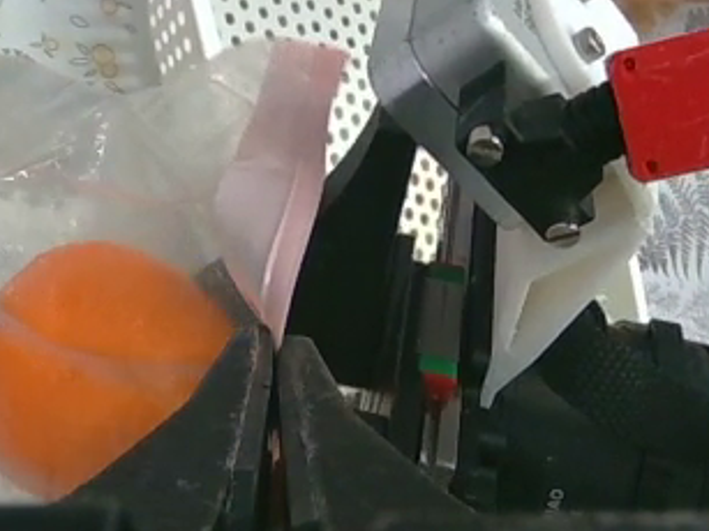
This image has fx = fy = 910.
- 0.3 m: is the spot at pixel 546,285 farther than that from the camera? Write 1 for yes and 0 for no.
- 0
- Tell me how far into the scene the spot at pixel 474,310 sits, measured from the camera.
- 18.4 cm.
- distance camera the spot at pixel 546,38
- 14.6 cm.
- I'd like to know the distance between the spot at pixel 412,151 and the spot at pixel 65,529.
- 18.4 cm.
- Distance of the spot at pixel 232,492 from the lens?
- 8.2 cm.
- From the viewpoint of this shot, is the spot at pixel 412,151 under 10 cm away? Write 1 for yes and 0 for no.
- 0
